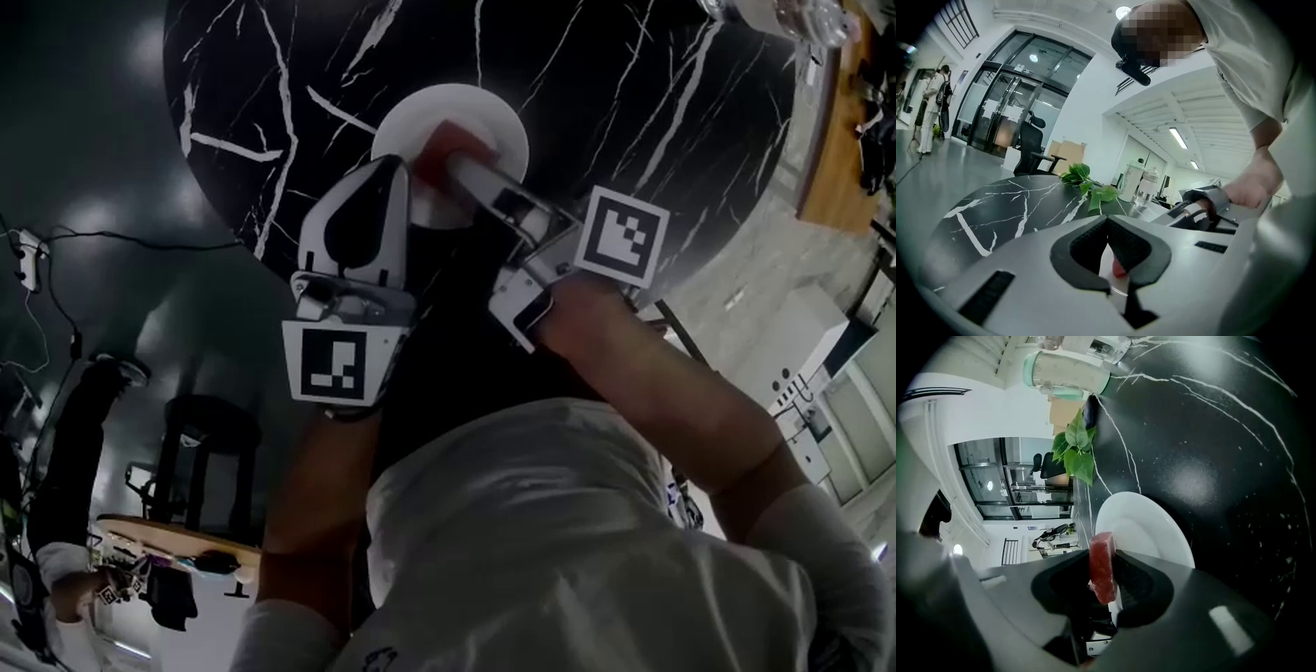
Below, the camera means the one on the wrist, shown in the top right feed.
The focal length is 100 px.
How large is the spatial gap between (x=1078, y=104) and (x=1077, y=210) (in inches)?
126.33

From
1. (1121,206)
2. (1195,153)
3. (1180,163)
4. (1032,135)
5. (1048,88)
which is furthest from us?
(1180,163)

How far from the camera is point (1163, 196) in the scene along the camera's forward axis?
496.0cm

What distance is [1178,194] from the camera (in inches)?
206.19

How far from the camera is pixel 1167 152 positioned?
493.5 cm

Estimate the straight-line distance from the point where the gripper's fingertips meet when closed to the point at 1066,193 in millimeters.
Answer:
262

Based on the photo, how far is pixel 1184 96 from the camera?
56.68 inches

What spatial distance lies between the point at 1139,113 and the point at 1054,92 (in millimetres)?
2807

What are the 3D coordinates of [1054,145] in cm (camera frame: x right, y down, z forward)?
(-147.0, -63.6, 253.6)

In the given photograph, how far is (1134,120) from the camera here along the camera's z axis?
323.5 cm

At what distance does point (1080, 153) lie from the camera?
2.909 meters

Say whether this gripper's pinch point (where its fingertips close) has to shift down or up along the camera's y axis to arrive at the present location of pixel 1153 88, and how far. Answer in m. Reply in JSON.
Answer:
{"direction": "up", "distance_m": 1.485}

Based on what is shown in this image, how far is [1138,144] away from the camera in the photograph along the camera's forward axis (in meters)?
4.228

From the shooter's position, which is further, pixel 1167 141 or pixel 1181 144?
pixel 1167 141

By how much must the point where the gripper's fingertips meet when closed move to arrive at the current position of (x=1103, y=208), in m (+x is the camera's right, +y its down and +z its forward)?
(-0.018, 0.082, 0.210)

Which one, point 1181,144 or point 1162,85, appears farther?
point 1181,144

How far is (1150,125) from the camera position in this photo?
317.7cm

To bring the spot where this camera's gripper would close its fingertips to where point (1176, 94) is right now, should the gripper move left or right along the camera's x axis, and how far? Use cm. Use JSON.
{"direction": "right", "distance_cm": 142.8}

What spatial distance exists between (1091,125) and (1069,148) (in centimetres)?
100.7

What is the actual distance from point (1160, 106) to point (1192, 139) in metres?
1.572

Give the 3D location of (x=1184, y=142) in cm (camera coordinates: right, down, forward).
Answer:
(239.5, -80.9, 256.5)

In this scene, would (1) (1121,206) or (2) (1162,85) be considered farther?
(2) (1162,85)

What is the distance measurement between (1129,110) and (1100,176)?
238.7 centimetres

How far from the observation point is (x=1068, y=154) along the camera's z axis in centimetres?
274.4

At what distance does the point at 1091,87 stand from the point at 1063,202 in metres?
3.616

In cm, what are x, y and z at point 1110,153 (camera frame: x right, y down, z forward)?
(12.4, -53.5, 351.0)

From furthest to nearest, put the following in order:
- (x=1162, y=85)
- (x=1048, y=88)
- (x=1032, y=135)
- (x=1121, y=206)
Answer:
(x=1048, y=88), (x=1162, y=85), (x=1032, y=135), (x=1121, y=206)
